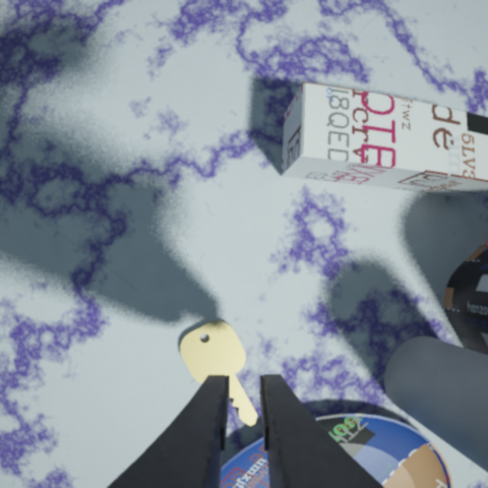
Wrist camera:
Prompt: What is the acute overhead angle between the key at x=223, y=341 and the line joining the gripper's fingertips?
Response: About 63 degrees.

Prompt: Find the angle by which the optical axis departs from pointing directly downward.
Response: About 6 degrees.

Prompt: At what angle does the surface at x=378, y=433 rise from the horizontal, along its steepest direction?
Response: About 18 degrees.

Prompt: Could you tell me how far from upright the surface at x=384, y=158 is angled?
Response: About 89 degrees.

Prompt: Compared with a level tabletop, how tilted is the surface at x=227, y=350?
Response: About 0 degrees.

